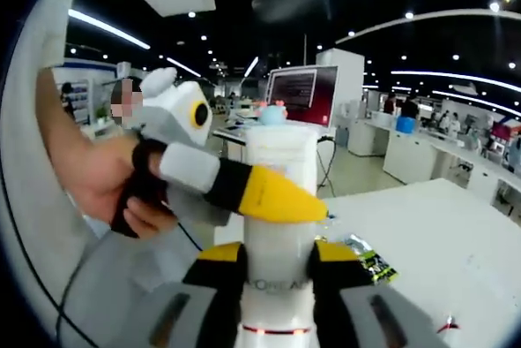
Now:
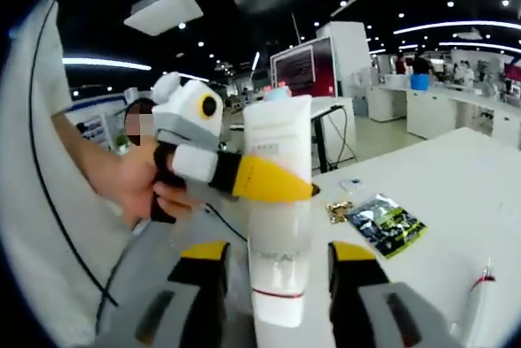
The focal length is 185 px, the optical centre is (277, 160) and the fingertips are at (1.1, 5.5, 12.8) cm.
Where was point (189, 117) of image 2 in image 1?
[179, 118]
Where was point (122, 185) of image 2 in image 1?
[84, 178]
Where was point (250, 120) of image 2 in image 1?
[258, 139]
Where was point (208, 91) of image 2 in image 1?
[202, 98]
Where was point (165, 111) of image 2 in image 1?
[156, 105]
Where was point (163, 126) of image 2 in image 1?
[151, 121]
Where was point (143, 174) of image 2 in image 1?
[112, 173]
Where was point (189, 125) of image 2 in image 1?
[178, 128]
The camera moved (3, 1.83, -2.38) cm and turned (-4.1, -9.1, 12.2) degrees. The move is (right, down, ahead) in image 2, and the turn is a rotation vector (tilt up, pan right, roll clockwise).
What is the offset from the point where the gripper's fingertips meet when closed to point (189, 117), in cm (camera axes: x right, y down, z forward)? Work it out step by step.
Match in image 1: (179, 118)
Lens distortion: too large to triangulate
Depth by eye ≈ 15.5 cm
Right of the camera ≈ -8.2 cm
Down from the camera ≈ -4.1 cm
Offset = (right, down, depth) − fingertips = (-8.2, -4.1, 15.5) − (1.1, 5.5, 12.8) = (-9.3, -9.6, 2.7) cm
Between the fingers? no
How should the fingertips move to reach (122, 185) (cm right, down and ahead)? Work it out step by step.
Match in image 1: (84, 178)
Lens distortion: too large to triangulate
Depth by eye ≈ 13.4 cm
Right of the camera ≈ -15.4 cm
Down from the camera ≈ 2.5 cm
Offset = (right, down, depth) − fingertips = (-15.4, 2.5, 13.4) − (1.1, 5.5, 12.8) = (-16.5, -3.0, 0.6) cm
Between the fingers? no
